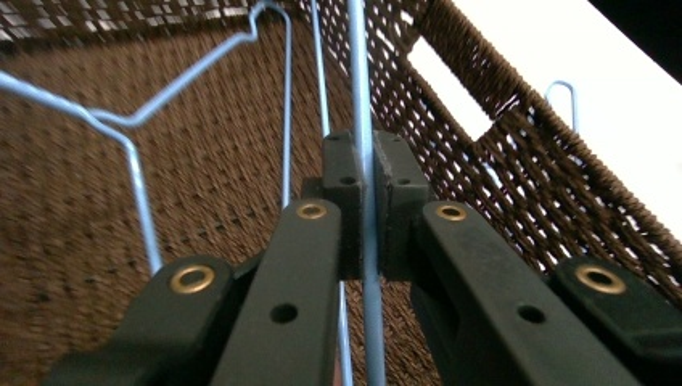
**What is the Euclidean distance between the point at (375, 306) and the point at (512, 227)?
A) 24 cm B) 15 cm C) 38 cm**
B

**What is the Euclidean distance between the point at (243, 61) and the point at (660, 208)?
A) 22 cm B) 180 cm C) 89 cm D) 44 cm**
D

**What is the Euclidean distance between the point at (649, 279) and the point at (467, 367)?
A) 16 cm B) 8 cm**
A

**depth from camera for the point at (375, 306)
A) 10 cm B) 18 cm C) 33 cm**
A

**Order the point at (579, 174) and the point at (660, 208) by distance to the camera: which is closest?
A) the point at (660, 208) B) the point at (579, 174)**
B

**Is it the point at (649, 279) or the point at (467, 367) that's closer to the camera?
A) the point at (467, 367) B) the point at (649, 279)**
A

**Is the point at (512, 227) more remote from the camera than the point at (243, 61)?
A) No B) Yes**
A

